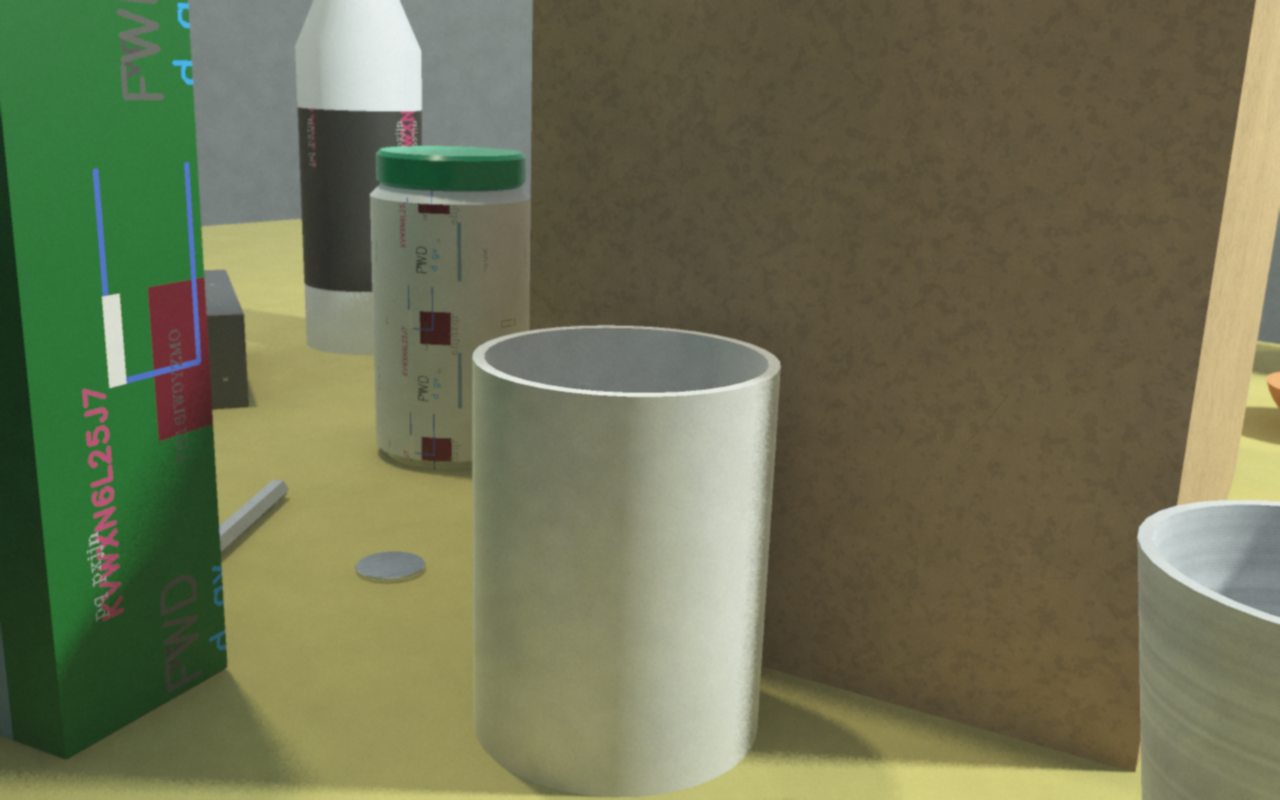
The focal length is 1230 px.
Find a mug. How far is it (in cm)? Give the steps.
Position in the image: (620, 554)
Edges: (473, 561), (767, 561)
Size in pixels = 767 − 473 = 294 px
Actual size ≈ 7.7 cm
Depth = focal length × actual size / size in pixels = 1230 × 7.7 / 294 = 32.2 cm
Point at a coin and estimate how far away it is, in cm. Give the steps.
Position in the image: (390, 567)
Edges: (355, 567), (425, 567)
Size in pixels = 425 − 355 = 70 px
Actual size ≈ 2.5 cm
Depth = focal length × actual size / size in pixels = 1230 × 2.5 / 70 = 43.9 cm
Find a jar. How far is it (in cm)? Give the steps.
Position in the image: (442, 290)
Edges: (450, 146), (450, 469)
Size in pixels = 469 − 146 = 323 px
Actual size ≈ 14.3 cm
Depth = focal length × actual size / size in pixels = 1230 × 14.3 / 323 = 54.5 cm
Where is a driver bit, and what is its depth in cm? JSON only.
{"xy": [251, 513], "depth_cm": 47.9}
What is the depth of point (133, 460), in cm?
32.5
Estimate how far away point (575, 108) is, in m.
0.38
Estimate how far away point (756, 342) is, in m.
0.36
